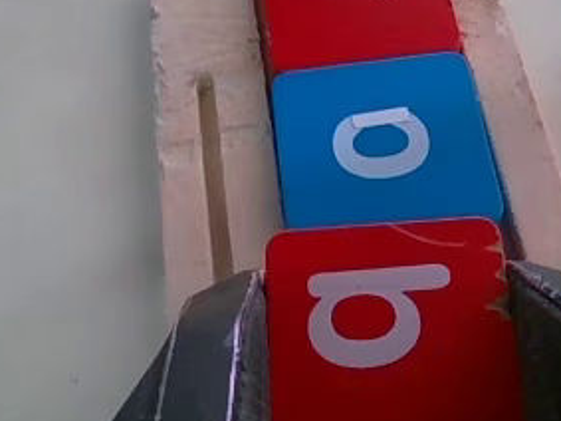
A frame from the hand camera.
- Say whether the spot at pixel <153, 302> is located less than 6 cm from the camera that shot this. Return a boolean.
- false
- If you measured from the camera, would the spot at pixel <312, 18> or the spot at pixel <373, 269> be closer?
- the spot at pixel <373, 269>
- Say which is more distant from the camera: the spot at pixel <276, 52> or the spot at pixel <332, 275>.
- the spot at pixel <276, 52>
